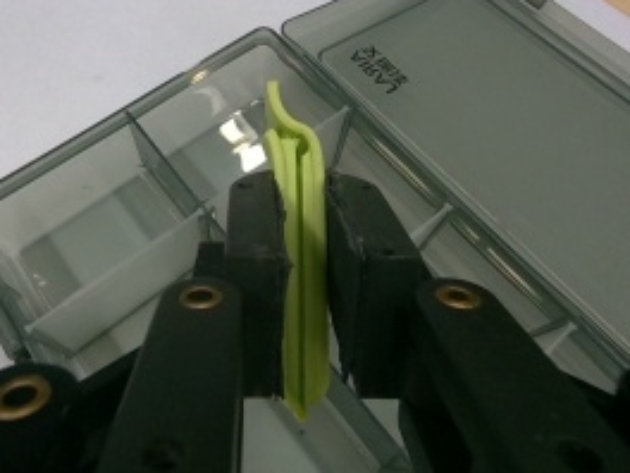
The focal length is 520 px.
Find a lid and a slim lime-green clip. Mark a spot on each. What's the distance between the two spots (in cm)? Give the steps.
Lid: at (593, 175), depth ≈ 21.3 cm
Slim lime-green clip: at (289, 142), depth ≈ 9.1 cm
Gap in the image plane ≈ 13.3 cm
Depth gap = 21.3 - 9.1 = 12.2 cm
Distance = sqrt(gap in the image plane^2 + depth gap^2) = sqrt(13.3^2 + 12.2^2) = 18.0 cm
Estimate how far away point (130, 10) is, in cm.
26.4
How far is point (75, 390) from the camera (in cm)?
6.1
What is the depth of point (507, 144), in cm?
21.9
